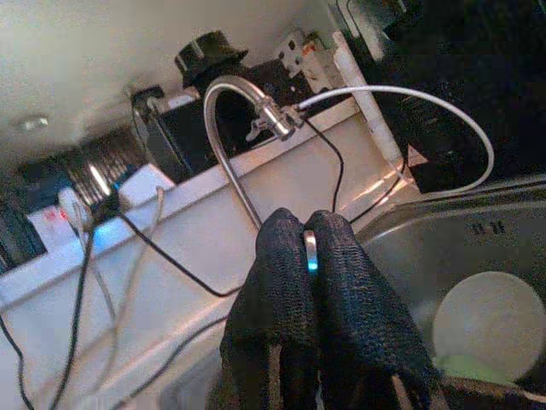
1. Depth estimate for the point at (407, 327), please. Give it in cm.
about 6.1 cm
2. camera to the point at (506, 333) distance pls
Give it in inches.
about 18.3 in
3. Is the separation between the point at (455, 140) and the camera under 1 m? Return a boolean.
true
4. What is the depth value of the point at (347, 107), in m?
about 0.740 m
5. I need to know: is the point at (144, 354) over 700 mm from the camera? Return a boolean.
false
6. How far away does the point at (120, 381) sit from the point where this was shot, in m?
about 0.496 m
